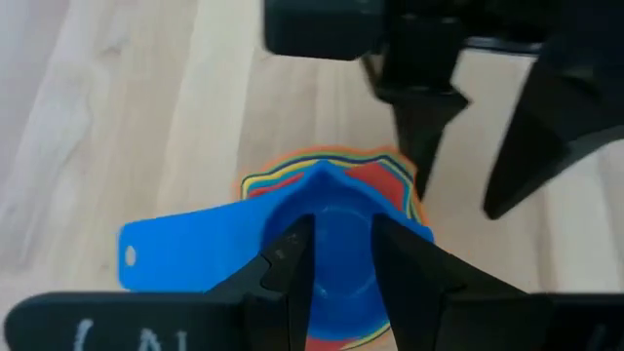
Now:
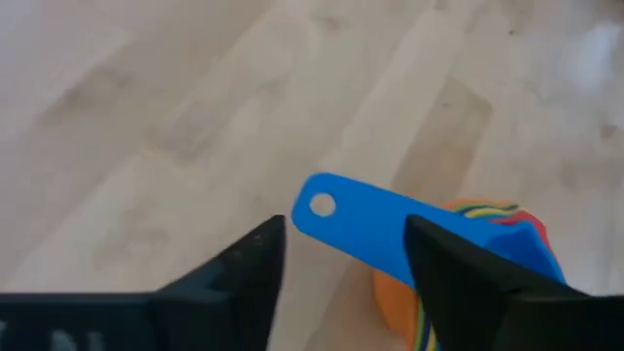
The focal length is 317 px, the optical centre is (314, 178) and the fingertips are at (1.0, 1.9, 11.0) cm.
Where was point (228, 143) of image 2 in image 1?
[54, 231]
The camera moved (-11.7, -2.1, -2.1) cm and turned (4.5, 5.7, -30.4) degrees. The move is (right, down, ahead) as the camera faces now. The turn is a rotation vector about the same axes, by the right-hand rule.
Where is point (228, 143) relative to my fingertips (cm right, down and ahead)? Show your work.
Match in image 1: (54, 231)
Lens distortion: small
Without the rotation = (54, 231) rotated by (-4.5, -5.7, 30.4) degrees = (1, 100)
Disparity in x = 1 - 228 = -227 px
Pixels from centre = 1 - 314 = -313 px
Depth = (focal length × move right - pixels from centre × move ahead) / disparity = (317 × (-11.7) - (-313) × (-2.1)) / (-227) = (-3708.9 - 657.3) / (-227) = -4366.2 / (-227) = 19.2 cm
Right of the camera = (x - centre x) × depth / focal length = (228 - 314) × 19.2 / 317 = -5.2 cm
Down from the camera = (y - centre y) × depth / focal length = (143 - 178) × 19.2 / 317 = -2.1 cm
From the fingertips = (right, down, depth) - fingertips = (-5.2, -2.1, 19.2) - (1.0, 1.9, 11.0) = (-6.2, -4.0, 8.2) cm
Between the fingers? no
